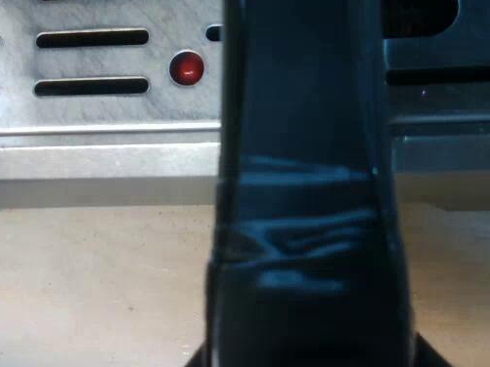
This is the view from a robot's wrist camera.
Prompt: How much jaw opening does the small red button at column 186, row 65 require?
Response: approx. 10 mm

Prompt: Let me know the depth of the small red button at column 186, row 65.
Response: approx. 187 mm

